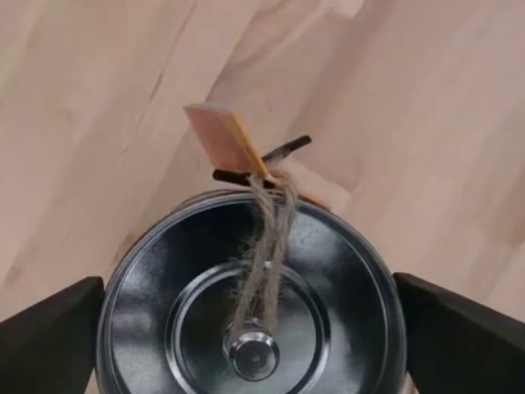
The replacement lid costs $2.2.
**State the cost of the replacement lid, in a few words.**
$2.2

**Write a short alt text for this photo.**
Round, shiny lid with twine on its knob

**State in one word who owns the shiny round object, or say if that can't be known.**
Unknown

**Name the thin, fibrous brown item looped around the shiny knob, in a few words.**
Twine or string

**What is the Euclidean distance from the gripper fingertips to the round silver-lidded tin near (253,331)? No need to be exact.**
2 cm.

